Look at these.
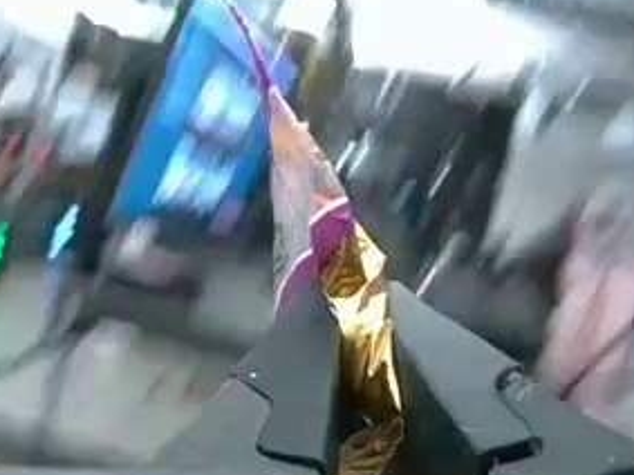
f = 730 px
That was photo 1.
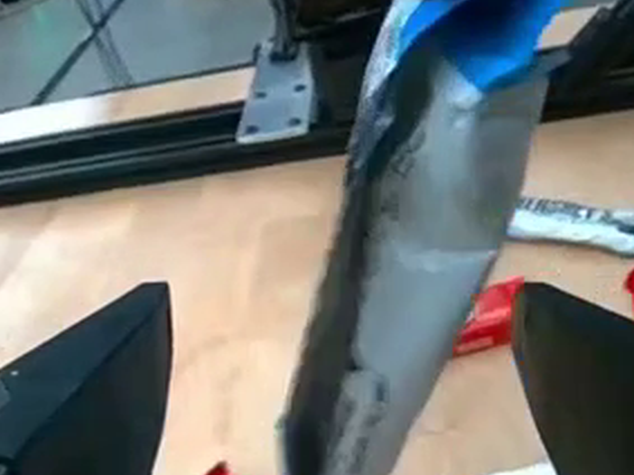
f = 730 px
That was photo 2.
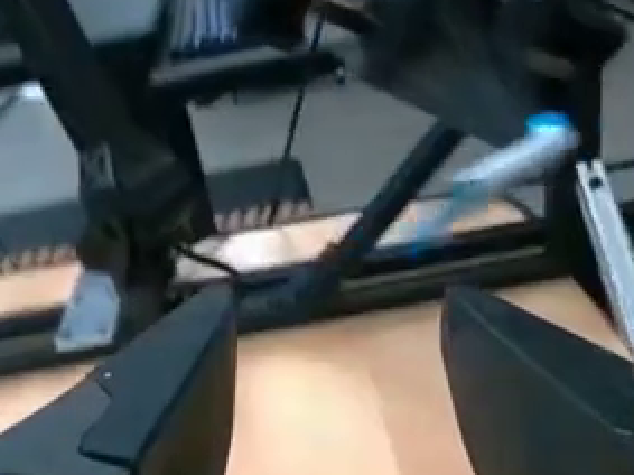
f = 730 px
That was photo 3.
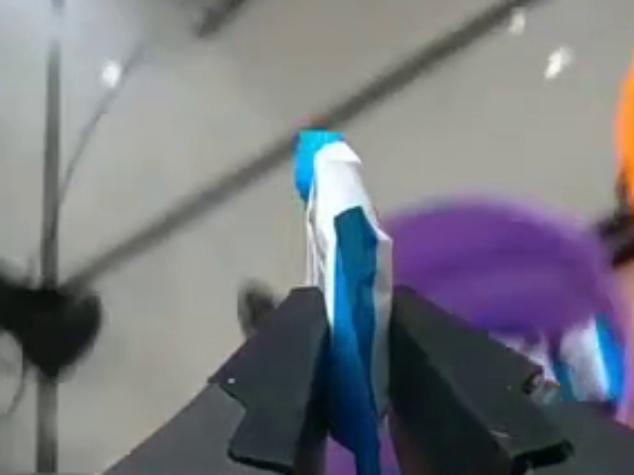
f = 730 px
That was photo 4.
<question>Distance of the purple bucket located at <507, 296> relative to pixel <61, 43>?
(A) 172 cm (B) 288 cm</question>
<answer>B</answer>
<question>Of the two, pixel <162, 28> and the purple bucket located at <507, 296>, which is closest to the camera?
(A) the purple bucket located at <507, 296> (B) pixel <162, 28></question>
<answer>A</answer>
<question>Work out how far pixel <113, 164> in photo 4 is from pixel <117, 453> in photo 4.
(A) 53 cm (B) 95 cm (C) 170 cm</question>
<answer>B</answer>
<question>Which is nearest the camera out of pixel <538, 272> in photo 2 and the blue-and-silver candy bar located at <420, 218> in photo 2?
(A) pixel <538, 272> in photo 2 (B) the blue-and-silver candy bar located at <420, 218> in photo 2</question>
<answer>B</answer>
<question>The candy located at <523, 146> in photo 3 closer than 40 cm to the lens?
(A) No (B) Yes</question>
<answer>B</answer>
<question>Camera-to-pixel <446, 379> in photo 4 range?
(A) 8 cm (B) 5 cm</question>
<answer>A</answer>
